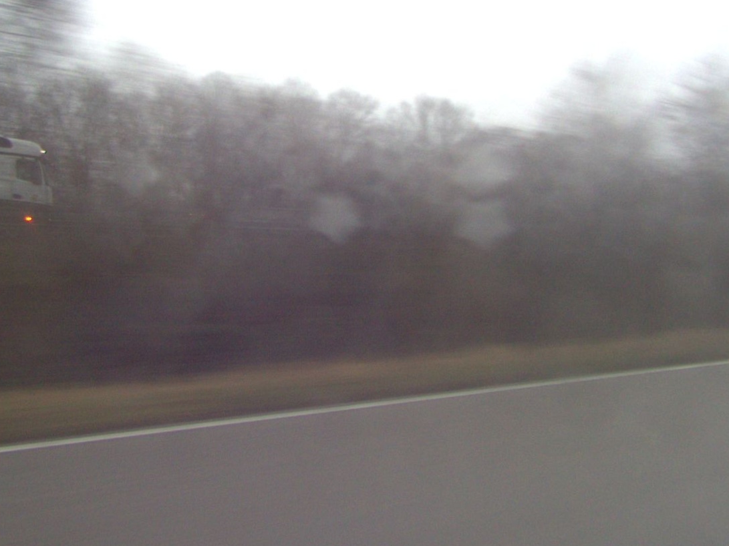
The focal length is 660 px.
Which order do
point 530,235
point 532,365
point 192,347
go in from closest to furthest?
1. point 532,365
2. point 192,347
3. point 530,235

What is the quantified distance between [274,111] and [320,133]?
1114 mm

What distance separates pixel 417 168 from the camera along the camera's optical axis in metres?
13.9

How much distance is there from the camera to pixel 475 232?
13904 millimetres

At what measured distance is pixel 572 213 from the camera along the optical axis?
655 inches

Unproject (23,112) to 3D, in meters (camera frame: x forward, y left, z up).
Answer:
(9.23, 5.09, 2.31)

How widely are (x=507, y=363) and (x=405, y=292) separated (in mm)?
3607

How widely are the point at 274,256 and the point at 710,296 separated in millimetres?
13329

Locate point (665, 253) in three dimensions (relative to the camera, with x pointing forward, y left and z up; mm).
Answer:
(19259, -8170, 537)

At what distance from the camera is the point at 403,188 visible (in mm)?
13892

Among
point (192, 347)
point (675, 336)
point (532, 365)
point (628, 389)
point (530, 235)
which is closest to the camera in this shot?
point (628, 389)

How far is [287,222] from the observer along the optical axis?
13249 mm

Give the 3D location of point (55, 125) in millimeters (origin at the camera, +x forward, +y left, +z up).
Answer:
(9857, 4889, 2248)

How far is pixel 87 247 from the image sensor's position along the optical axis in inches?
382

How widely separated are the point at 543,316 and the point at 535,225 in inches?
75.9

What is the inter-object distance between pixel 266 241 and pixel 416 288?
5.05 meters

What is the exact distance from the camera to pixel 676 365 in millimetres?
10213

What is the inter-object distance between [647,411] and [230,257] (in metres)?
6.65

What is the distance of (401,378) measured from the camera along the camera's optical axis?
7.56 meters

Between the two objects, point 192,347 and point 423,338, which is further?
point 423,338

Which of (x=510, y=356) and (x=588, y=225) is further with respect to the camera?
(x=588, y=225)

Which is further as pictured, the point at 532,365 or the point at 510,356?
the point at 510,356

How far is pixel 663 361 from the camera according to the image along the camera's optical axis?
32.7 feet
